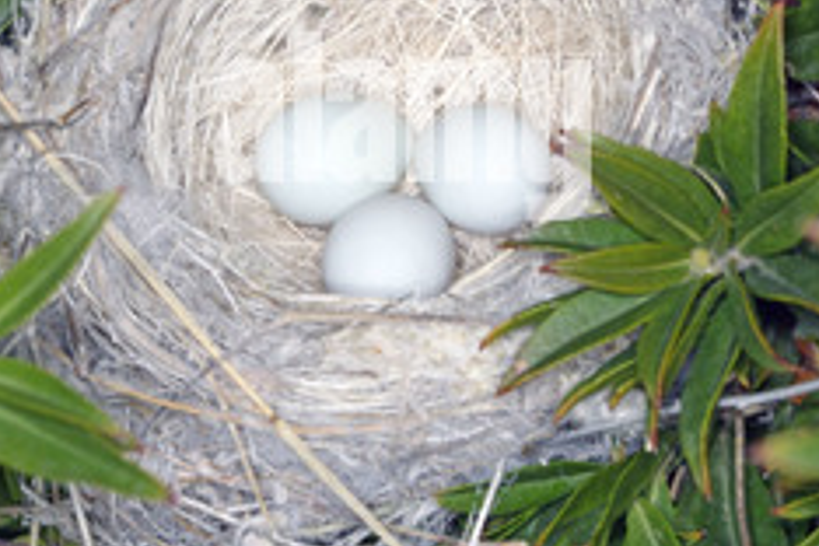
### Tell me the distance from the viewpoint to the egg clutch. Tell me briefly.
I'd estimate 33.2 cm.

### Give the depth of the surface at (740, 432) relative to the camera. Tell me briefly.
I'd estimate 27.3 cm.

### Report the point-to-point distance between the egg clutch near (372, 197) and the white egg near (330, 155). Tell me briefly.
Estimated: 0.7 cm.

